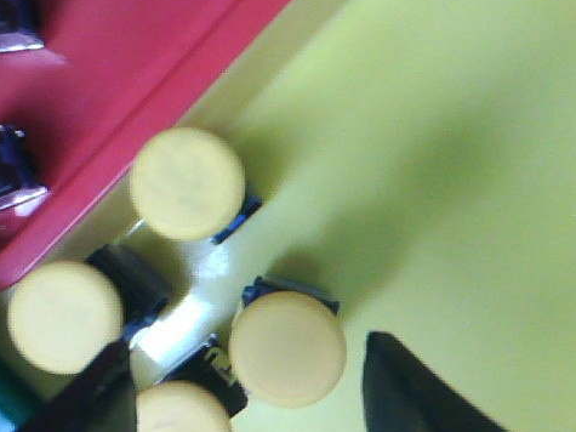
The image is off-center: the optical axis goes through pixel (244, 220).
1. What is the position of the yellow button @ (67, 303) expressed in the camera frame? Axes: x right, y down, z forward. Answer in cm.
(-5.9, 2.8, 19.9)
